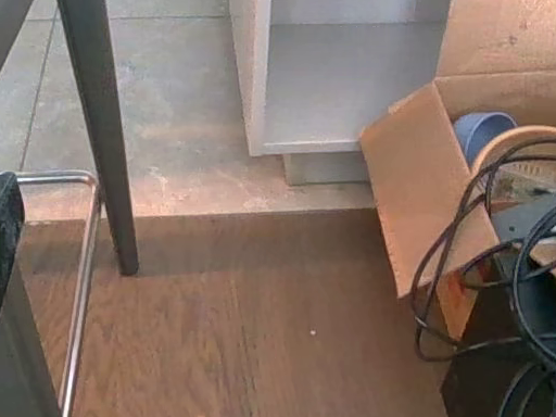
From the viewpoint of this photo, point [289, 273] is 952 mm away.
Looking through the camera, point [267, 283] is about 937 mm away.
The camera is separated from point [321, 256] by 974 mm.
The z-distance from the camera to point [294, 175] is 1077 mm.
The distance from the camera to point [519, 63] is 908 mm.
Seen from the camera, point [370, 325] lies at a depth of 897 mm.
